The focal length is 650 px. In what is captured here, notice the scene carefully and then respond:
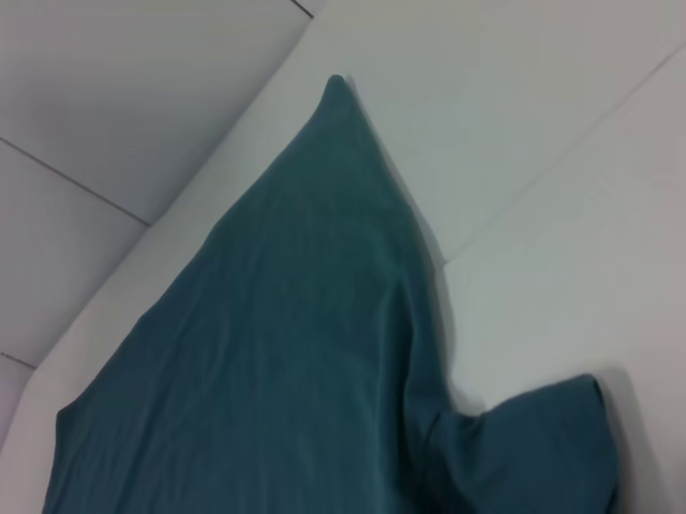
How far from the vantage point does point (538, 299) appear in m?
0.287

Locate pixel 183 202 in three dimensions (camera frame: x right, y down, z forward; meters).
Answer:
(-0.233, -0.080, 0.919)

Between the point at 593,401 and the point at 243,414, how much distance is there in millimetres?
268

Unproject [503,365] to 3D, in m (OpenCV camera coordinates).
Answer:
(0.067, 0.046, 0.283)

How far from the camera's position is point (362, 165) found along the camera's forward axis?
490 millimetres

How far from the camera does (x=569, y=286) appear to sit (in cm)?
27.7

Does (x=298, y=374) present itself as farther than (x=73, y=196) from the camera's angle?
No

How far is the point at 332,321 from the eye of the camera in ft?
1.352

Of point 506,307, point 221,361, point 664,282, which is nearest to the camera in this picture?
point 664,282

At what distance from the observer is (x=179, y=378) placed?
1.885 feet

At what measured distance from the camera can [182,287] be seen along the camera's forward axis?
0.692 m

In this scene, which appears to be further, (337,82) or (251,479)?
(337,82)

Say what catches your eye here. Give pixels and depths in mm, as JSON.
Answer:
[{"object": "table", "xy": [557, 162], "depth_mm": 325}, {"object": "shirt", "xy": [279, 353], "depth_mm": 449}]

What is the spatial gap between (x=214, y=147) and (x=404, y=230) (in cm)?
59.4

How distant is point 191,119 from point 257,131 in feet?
0.496

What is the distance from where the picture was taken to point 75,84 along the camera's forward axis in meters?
0.856

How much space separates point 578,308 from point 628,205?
1.96 inches

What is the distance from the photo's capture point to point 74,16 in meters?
0.806
